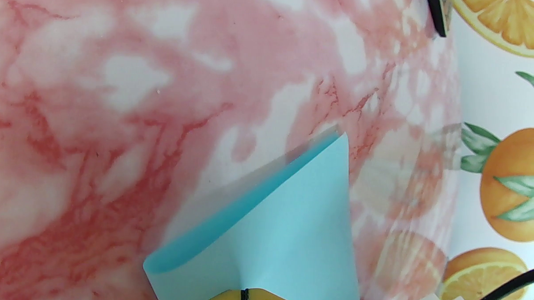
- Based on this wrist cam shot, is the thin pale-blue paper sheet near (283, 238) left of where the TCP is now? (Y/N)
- N
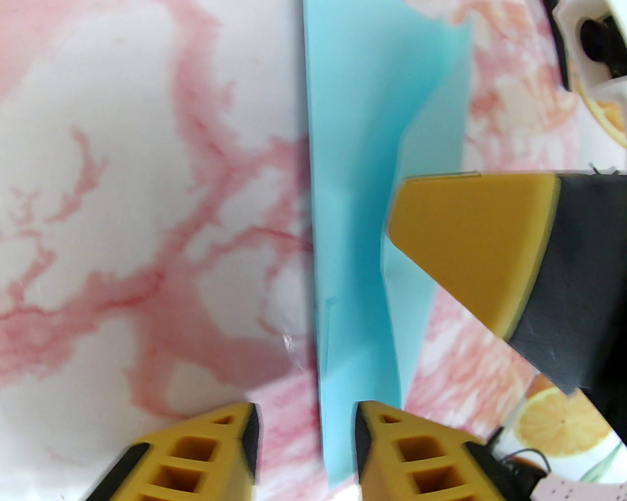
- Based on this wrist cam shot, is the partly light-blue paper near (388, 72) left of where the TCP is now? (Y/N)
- N
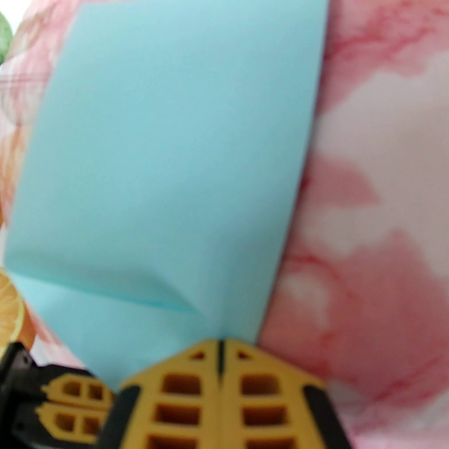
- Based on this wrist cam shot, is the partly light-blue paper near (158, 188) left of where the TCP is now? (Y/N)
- Y
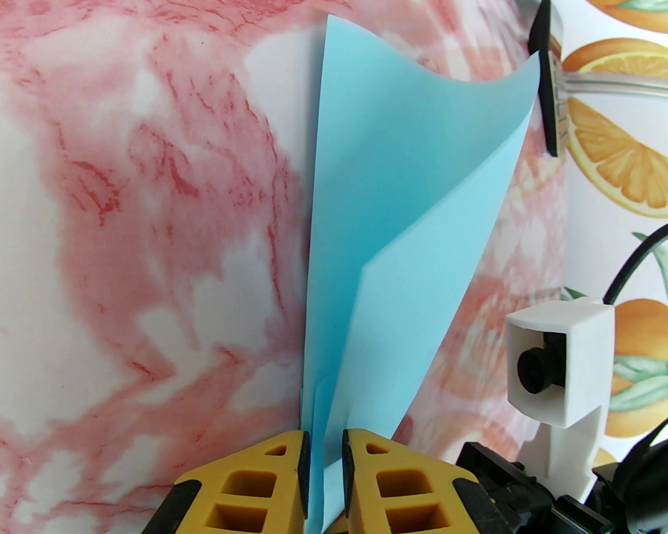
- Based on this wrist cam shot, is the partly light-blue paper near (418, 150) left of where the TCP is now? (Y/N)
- N
